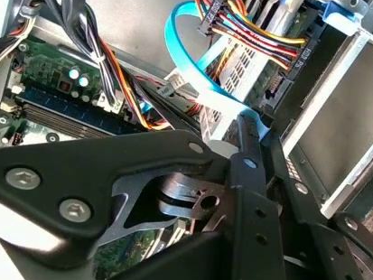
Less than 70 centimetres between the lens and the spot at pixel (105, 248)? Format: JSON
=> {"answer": true}
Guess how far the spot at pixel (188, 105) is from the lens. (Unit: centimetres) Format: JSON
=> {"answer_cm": 28.9}
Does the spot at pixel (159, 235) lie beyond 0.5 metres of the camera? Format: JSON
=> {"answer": false}
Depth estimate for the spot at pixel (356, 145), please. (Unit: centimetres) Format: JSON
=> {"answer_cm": 24.0}
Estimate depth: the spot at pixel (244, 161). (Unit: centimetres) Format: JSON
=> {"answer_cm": 12.1}
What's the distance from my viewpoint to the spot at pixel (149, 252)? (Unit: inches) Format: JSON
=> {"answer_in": 12.9}
